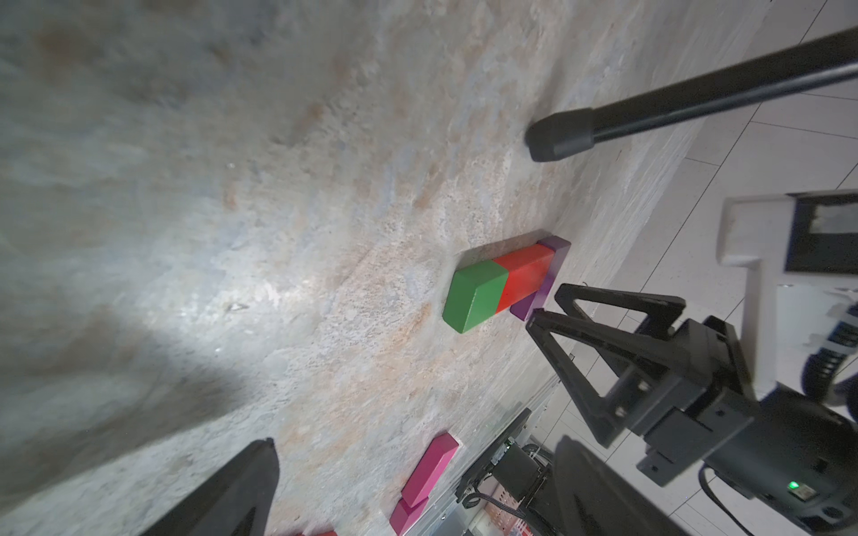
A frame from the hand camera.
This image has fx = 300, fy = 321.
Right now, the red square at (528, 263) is 12.2 centimetres from the gripper tips.
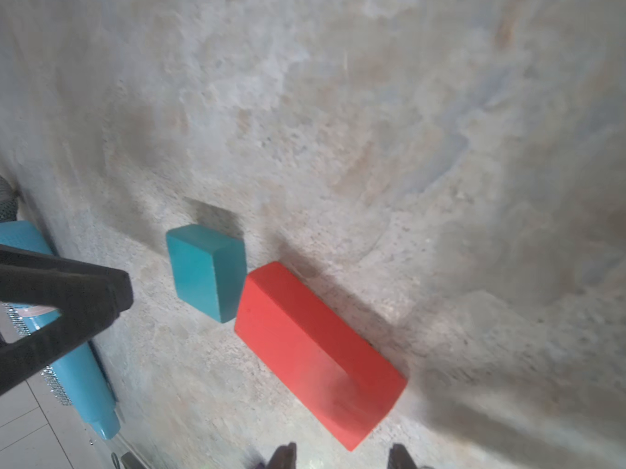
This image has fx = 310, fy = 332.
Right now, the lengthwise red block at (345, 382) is 2.0 centimetres from the gripper tips.
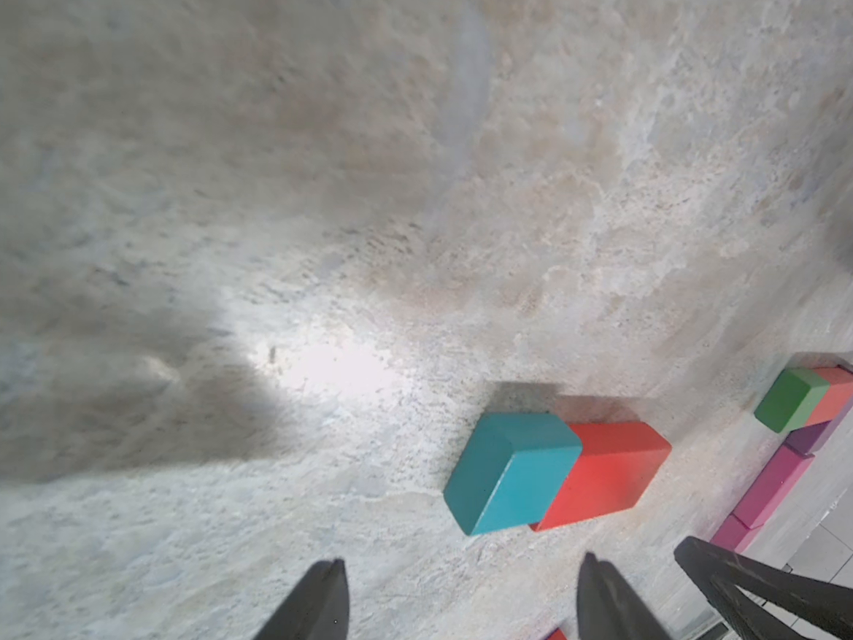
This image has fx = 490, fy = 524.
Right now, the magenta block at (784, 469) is 32.0 centimetres from the gripper tips.
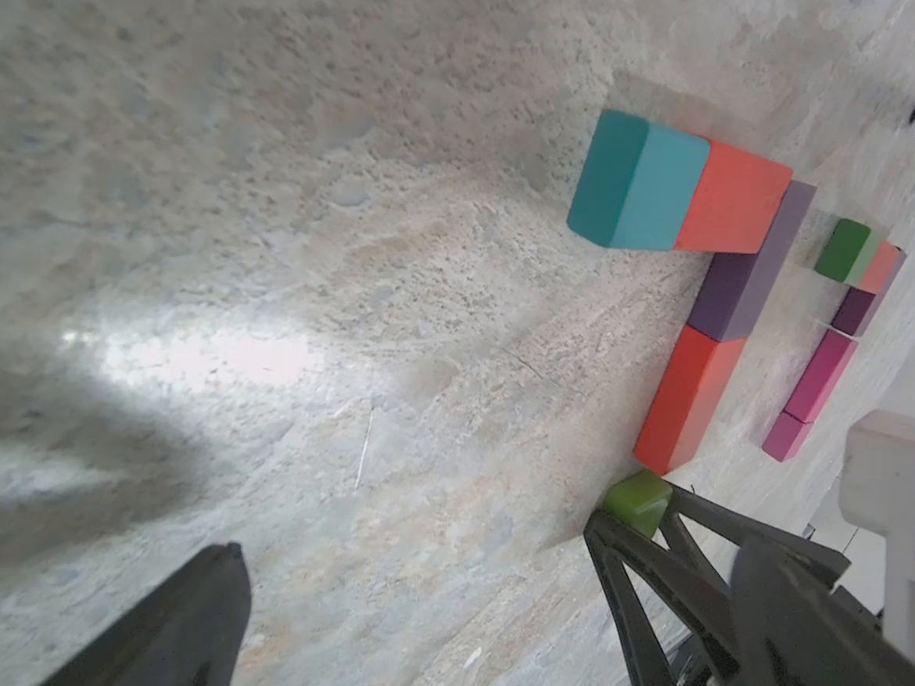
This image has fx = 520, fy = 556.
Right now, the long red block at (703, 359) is 13.4 centimetres from the gripper tips.
